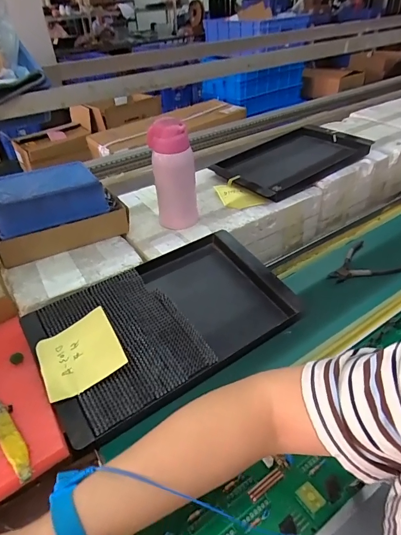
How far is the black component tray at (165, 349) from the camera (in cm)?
55.0
